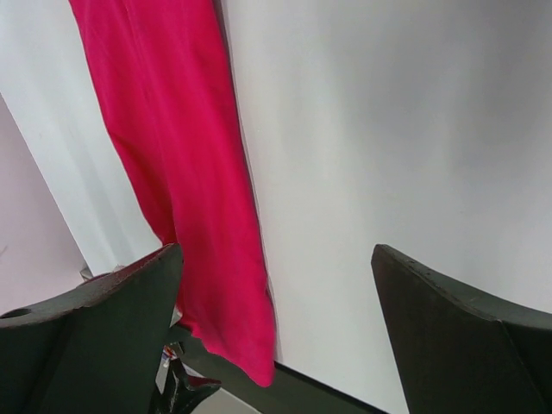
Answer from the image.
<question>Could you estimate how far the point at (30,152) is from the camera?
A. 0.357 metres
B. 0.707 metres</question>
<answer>B. 0.707 metres</answer>
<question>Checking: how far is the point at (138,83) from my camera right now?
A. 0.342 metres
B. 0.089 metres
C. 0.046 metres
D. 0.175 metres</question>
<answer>A. 0.342 metres</answer>
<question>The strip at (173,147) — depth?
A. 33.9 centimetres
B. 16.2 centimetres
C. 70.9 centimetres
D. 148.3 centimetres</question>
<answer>A. 33.9 centimetres</answer>
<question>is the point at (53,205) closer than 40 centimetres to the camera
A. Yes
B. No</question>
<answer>B. No</answer>
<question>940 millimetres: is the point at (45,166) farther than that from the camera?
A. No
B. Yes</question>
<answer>A. No</answer>
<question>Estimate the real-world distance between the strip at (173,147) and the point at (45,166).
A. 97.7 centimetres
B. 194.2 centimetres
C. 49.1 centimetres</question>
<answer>C. 49.1 centimetres</answer>
